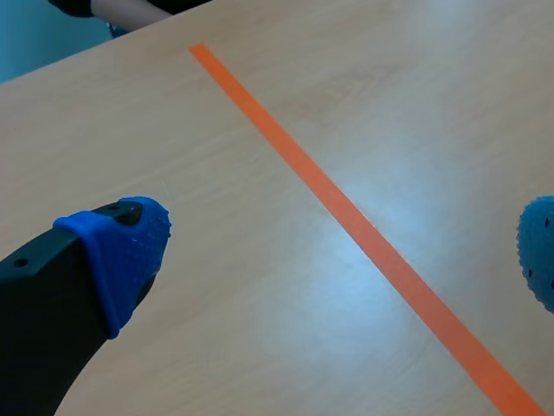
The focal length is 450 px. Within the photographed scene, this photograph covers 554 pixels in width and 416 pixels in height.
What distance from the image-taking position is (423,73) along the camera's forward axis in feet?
1.461

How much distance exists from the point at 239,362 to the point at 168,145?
0.232 meters

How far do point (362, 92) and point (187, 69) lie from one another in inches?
8.12

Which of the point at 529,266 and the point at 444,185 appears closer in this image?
the point at 529,266

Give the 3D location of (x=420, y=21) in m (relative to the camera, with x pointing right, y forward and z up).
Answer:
(0.166, 0.500, 0.216)

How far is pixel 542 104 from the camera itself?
0.392 meters

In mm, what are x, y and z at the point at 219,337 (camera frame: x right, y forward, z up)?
(-39, 317, -90)

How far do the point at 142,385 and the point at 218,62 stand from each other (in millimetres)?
354

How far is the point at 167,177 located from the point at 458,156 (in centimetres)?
26.1

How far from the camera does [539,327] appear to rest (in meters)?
0.279

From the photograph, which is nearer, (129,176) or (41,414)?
(41,414)

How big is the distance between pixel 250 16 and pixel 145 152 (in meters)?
0.242

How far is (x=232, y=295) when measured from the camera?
0.335 m

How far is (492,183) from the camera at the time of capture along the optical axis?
35.1 centimetres

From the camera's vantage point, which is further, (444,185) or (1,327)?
(444,185)

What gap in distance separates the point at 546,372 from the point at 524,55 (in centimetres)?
32.2

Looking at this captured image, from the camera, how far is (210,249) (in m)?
0.363

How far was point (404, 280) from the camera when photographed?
316 mm

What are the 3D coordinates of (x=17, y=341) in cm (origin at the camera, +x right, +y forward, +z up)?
(-4.0, 7.3, -2.1)

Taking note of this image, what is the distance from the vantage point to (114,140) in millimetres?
465

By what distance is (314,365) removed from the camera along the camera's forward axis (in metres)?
0.293

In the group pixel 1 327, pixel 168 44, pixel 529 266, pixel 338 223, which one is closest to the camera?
pixel 1 327

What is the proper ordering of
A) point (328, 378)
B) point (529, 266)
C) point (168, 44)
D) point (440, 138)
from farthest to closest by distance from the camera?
point (168, 44) → point (440, 138) → point (328, 378) → point (529, 266)
